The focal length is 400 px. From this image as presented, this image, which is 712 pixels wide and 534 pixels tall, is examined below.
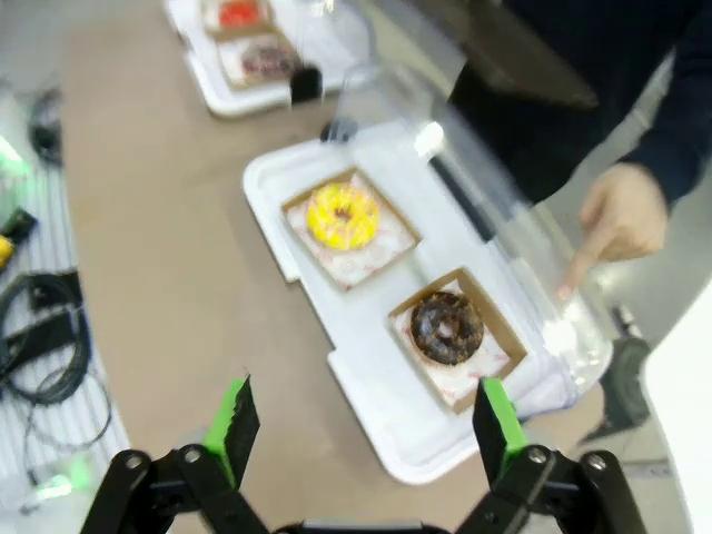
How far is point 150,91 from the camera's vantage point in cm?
57.6

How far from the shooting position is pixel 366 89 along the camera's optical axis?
16.74 inches

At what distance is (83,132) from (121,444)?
497 mm

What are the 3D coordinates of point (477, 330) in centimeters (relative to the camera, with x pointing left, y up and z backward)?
(-14.5, -6.5, -46.4)

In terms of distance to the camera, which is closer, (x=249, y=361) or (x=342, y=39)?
(x=249, y=361)

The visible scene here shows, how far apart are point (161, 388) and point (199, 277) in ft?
0.470

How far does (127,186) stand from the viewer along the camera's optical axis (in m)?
0.501

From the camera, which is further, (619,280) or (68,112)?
(619,280)

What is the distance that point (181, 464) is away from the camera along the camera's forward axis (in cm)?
8.8

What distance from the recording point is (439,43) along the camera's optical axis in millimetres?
2252

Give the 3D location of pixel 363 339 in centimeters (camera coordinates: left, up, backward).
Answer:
(-0.8, -7.4, -47.0)

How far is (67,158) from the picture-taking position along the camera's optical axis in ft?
1.644

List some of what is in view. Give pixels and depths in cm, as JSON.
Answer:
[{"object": "yellow donut", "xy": [342, 215], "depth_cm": 50.5}, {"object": "dark chocolate donut", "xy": [446, 328], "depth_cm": 46.7}]

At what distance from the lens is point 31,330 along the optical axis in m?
0.510

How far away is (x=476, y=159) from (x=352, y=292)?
8.46 inches

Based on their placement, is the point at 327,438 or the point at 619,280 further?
the point at 619,280

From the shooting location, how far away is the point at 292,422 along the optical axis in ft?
1.401

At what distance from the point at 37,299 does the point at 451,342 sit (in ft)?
2.154
